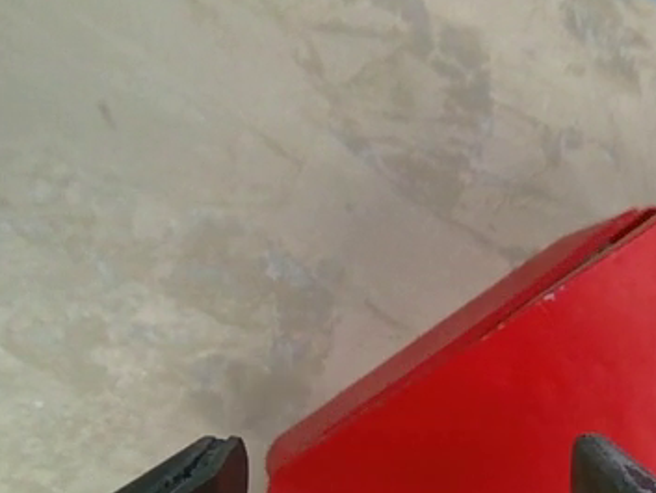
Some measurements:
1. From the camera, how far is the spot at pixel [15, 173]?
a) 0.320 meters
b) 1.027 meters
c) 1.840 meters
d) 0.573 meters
a
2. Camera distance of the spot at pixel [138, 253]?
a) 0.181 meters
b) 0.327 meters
b
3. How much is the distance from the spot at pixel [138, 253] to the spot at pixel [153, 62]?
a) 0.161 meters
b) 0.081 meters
b
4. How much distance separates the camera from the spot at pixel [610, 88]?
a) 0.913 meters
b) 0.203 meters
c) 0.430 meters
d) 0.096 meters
c
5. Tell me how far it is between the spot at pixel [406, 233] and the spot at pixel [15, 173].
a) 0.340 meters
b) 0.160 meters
b
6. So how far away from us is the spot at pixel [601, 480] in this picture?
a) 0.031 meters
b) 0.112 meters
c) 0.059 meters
b
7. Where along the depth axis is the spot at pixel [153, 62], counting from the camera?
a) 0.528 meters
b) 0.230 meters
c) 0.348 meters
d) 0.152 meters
c
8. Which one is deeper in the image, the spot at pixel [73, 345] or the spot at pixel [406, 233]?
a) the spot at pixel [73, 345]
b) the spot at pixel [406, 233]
b
